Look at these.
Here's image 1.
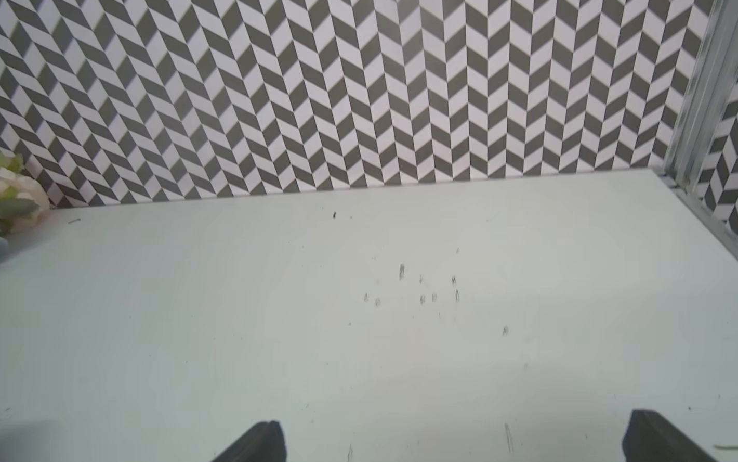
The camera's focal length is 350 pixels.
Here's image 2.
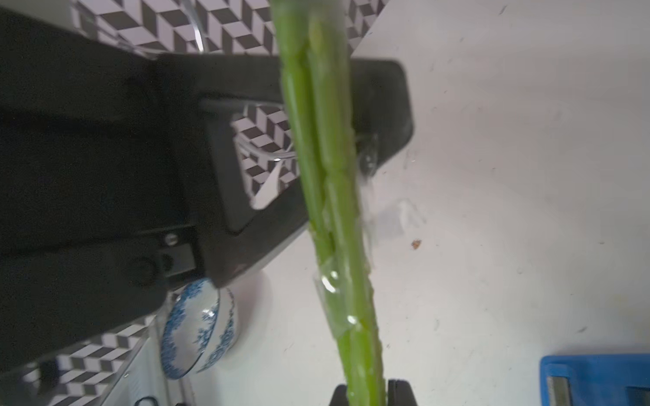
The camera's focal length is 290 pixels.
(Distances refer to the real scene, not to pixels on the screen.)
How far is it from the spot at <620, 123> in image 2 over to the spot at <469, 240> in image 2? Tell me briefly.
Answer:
Somewhere around 13.3 cm.
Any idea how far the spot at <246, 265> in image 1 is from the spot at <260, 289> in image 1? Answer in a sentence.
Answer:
I'd say 4.4 cm.
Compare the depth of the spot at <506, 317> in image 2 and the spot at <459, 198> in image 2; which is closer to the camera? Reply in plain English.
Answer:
The spot at <506, 317> in image 2, by the look of it.
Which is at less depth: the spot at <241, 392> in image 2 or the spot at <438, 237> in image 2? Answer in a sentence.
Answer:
The spot at <438, 237> in image 2 is closest.
